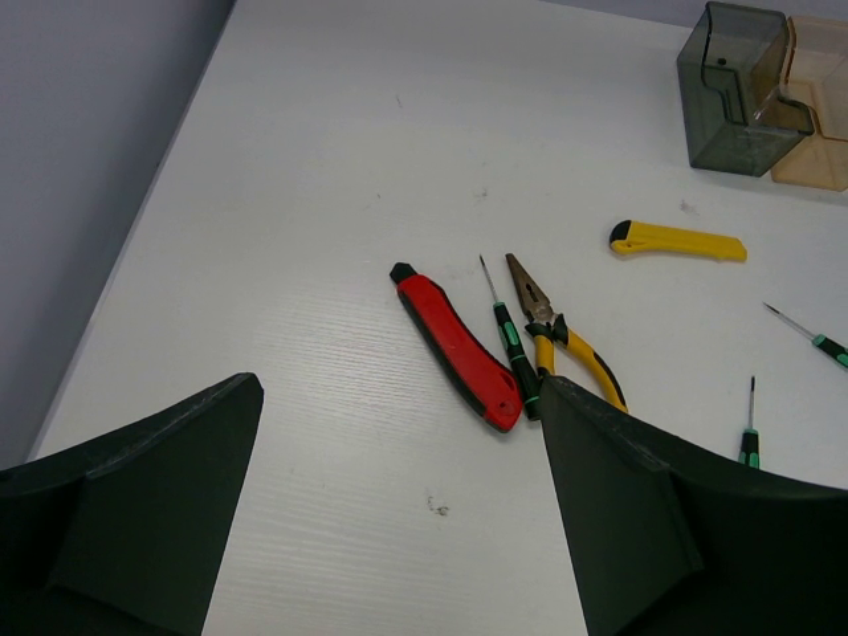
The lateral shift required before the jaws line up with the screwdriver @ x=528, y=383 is 8.5 centimetres to the right.
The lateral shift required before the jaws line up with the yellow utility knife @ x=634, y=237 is 18.9 centimetres to the right.
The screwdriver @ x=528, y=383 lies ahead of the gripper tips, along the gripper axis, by 12.6 centimetres.
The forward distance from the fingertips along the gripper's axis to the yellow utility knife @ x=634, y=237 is 25.8 centimetres.
